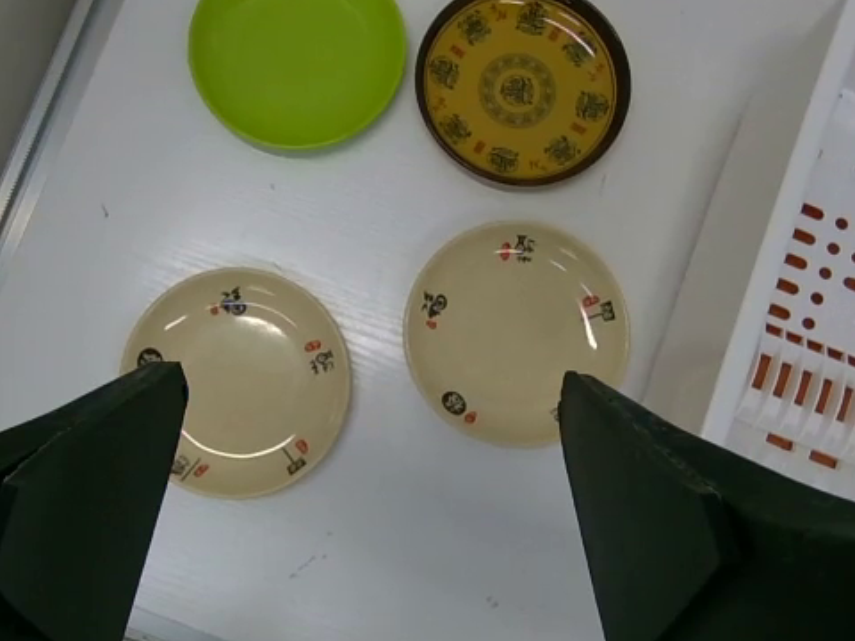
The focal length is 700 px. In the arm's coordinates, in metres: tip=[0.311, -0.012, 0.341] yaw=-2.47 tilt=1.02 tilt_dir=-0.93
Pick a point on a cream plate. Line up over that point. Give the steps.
Cream plate: pixel (259, 348)
Where the gripper would land: (364, 398)
Offset right in the picture ≈ -0.072 m
Offset up in the picture ≈ 0.033 m
Picture right, in the arm's axes = (cos(yaw), sin(yaw)) = (cos(-2.47), sin(-2.47)) = (-0.783, -0.622)
Picture up, in the arm's axes = (-sin(yaw), cos(yaw)) = (0.622, -0.783)
Move = offset right × picture right + offset up × picture up = -0.072 × (-0.783, -0.622) + 0.033 × (0.622, -0.783) = (0.077, 0.019) m
Target = tip + move = (0.311, -0.012) + (0.077, 0.019) = (0.388, 0.007) m
Length of the move = √(0.077² + 0.019²) = 0.079 m
Lined up to begin with (within 0.02 m)? 0.079 ≥ 0.02, so no
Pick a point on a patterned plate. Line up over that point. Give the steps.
Patterned plate: pixel (524, 84)
Where the gripper would land: (364, 398)
Offset right in the picture ≈ 0.109 m
Offset up in the picture ≈ 0.222 m
Picture right, in the arm's axes = (cos(yaw), sin(yaw)) = (cos(-2.47), sin(-2.47)) = (-0.783, -0.622)
Picture up, in the arm's axes = (-sin(yaw), cos(yaw)) = (0.622, -0.783)
Move = offset right × picture right + offset up × picture up = 0.109 × (-0.783, -0.622) + 0.222 × (0.622, -0.783) = (0.053, -0.242) m
Target = tip + move = (0.311, -0.012) + (0.053, -0.242) = (0.364, -0.254) m
Length of the move = √(0.053² + (-0.242)²) = 0.248 m
Lined up to begin with (within 0.02 m)? 0.248 ≥ 0.02, so no
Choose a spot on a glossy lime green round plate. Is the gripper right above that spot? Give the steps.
Glossy lime green round plate: pixel (298, 45)
Where the gripper would land: (364, 398)
Offset right in the picture ≈ -0.052 m
Offset up in the picture ≈ 0.247 m
Picture right, in the arm's axes = (cos(yaw), sin(yaw)) = (cos(-2.47), sin(-2.47)) = (-0.783, -0.622)
Picture up, in the arm's axes = (-sin(yaw), cos(yaw)) = (0.622, -0.783)
Move = offset right × picture right + offset up × picture up = -0.052 × (-0.783, -0.622) + 0.247 × (0.622, -0.783) = (0.194, -0.161) m
Target = tip + move = (0.311, -0.012) + (0.194, -0.161) = (0.505, -0.173) m
Length of the move = √(0.194² + (-0.161)²) = 0.252 m
Lined up (within 0.02 m)? 0.252 ≥ 0.02, so no
